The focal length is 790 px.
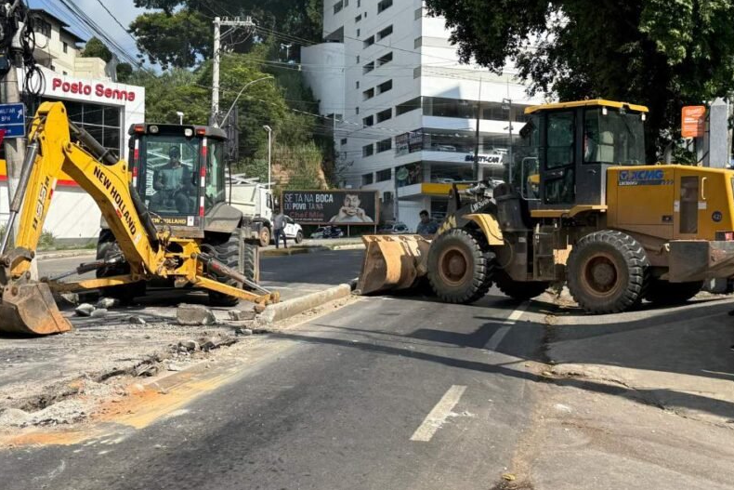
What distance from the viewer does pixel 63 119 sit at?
991 cm

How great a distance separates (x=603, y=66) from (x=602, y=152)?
7.35m

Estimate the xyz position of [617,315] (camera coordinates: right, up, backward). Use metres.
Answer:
(3.88, -1.10, -12.32)

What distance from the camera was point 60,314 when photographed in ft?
32.5

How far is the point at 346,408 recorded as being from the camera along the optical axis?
6.40 m

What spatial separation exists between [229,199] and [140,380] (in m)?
8.47

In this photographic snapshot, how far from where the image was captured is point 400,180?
213 feet

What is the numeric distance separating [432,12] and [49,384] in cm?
1909

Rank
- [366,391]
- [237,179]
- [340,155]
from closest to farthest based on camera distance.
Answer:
1. [366,391]
2. [237,179]
3. [340,155]

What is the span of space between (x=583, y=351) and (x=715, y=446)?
3601mm

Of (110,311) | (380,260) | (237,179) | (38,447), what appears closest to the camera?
(38,447)

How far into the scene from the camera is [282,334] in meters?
10.6

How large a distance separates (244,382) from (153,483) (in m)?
2.82

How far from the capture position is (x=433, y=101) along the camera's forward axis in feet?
211

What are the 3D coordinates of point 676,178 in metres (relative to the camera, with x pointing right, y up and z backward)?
(4.76, 1.03, -12.21)

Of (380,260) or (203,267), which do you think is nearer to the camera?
(203,267)

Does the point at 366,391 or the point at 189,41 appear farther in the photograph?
the point at 189,41

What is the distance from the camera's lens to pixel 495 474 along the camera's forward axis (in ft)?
16.1

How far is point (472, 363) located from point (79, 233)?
33.7 m

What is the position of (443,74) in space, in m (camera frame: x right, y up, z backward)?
(6.24, 13.84, -64.57)

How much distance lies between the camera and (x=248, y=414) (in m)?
6.22

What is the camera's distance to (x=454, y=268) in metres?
14.7
